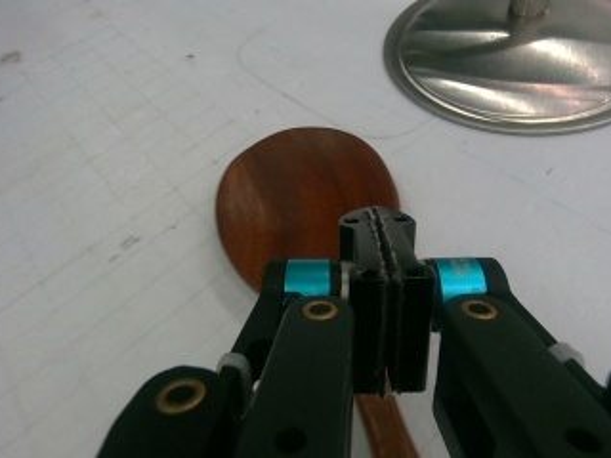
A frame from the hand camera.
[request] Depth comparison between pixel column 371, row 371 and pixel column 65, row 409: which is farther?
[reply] That's pixel column 65, row 409.
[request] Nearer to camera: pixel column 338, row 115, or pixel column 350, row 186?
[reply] The nearer one is pixel column 350, row 186.
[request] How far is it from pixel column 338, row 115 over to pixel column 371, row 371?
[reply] Approximately 165 millimeters.
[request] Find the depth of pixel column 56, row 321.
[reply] 176 millimeters.
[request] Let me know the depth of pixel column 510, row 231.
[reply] 156 millimeters or so.
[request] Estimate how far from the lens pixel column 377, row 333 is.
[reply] The depth is 71 millimeters.
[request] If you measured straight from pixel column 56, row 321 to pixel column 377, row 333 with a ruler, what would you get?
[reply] Somewhere around 157 millimeters.
